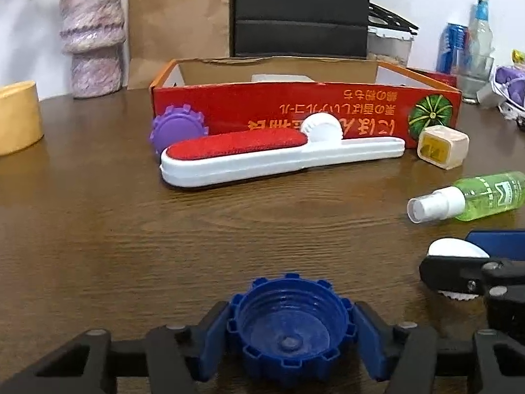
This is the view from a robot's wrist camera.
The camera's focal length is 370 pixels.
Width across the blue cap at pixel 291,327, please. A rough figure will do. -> About 48 millimeters across.
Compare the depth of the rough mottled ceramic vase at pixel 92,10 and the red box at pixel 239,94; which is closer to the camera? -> The red box, I think.
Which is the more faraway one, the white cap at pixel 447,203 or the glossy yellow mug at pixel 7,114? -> The glossy yellow mug, it's more distant.
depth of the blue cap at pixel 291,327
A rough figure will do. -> Around 152 millimeters.
